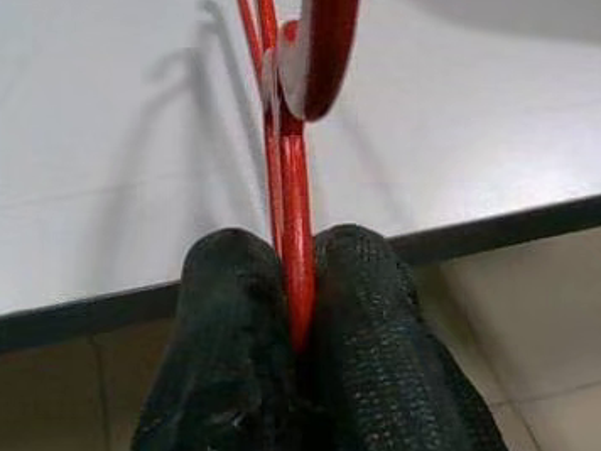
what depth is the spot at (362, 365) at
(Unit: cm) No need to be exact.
Roughly 6 centimeters.
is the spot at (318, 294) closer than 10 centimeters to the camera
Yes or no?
Yes.
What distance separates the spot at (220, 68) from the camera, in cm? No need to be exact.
Roughly 26 centimeters.
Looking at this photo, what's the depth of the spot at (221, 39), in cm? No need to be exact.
Roughly 27 centimeters.
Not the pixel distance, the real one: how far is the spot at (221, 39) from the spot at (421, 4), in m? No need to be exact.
Roughly 0.09 meters.
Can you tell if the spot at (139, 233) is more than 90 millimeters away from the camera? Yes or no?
Yes.
